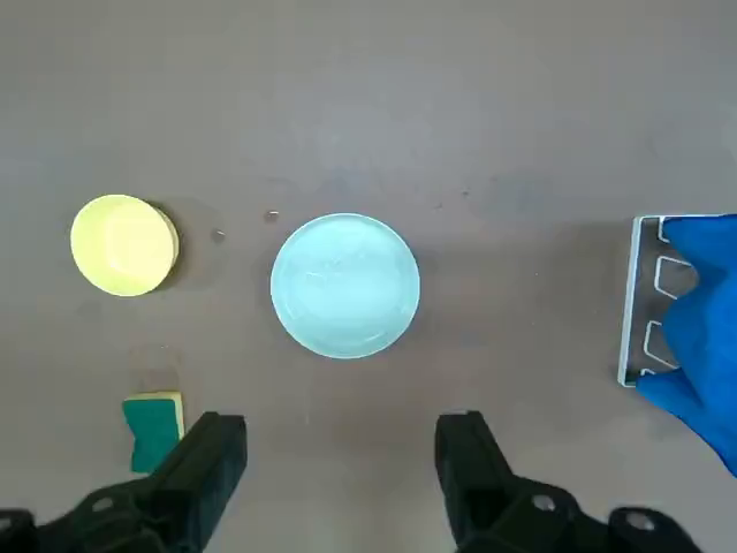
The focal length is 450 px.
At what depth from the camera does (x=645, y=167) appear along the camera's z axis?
0.545m

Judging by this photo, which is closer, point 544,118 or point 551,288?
point 544,118

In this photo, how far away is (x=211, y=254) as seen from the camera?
1.845ft

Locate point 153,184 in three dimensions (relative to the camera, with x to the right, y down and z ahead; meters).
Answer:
(-0.269, -0.119, 0.545)

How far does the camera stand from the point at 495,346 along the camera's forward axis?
0.588 metres

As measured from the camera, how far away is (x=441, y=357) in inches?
23.28

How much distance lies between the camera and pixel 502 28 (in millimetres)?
513

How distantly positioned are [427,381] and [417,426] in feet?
0.220

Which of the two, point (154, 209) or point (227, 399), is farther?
point (227, 399)

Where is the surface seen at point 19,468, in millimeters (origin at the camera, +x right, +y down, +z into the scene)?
(-494, 262, 619)

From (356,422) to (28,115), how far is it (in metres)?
0.558

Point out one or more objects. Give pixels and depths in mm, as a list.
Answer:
- sponge [151, 427]: 578 mm
- yellow dish [124, 243]: 553 mm
- plate [346, 285]: 568 mm

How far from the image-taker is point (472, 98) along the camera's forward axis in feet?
1.731

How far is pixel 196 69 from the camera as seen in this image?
51.9 centimetres

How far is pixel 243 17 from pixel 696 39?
1.727 ft

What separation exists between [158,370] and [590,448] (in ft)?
1.977

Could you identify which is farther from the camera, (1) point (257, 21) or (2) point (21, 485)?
(2) point (21, 485)

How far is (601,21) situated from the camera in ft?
1.678
